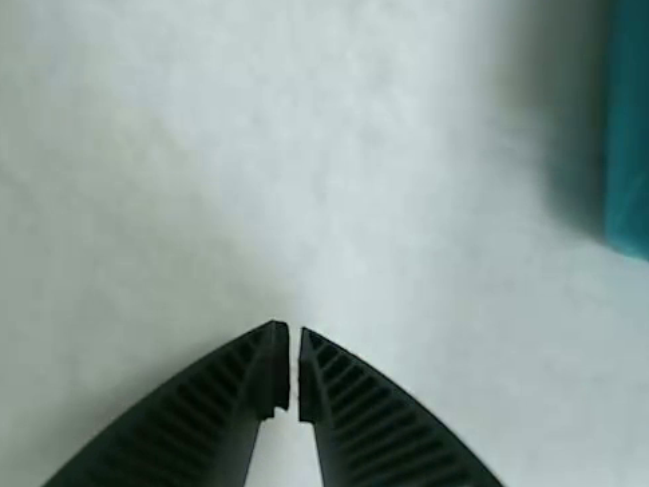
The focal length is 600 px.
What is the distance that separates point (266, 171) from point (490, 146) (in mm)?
52

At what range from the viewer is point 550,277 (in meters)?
0.141

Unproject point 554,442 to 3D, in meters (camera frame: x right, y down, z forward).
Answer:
(0.052, 0.045, 0.137)

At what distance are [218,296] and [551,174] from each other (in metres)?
0.082

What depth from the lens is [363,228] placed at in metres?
0.137

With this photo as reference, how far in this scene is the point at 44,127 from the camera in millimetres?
130

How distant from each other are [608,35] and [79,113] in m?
0.123

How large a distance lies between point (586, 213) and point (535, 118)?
0.083 feet

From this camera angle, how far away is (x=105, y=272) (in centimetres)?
12.9

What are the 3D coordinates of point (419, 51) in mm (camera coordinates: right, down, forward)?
(22, -45, 142)

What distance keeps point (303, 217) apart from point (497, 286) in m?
0.047

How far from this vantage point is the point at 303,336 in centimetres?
12.4

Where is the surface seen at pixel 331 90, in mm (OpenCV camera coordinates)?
(2, -35, 139)

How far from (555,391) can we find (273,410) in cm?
6.6

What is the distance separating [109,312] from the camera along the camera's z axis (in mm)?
129

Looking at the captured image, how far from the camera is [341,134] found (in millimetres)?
138

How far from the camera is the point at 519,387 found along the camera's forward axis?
0.451 ft

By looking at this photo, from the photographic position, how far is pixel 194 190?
0.436ft
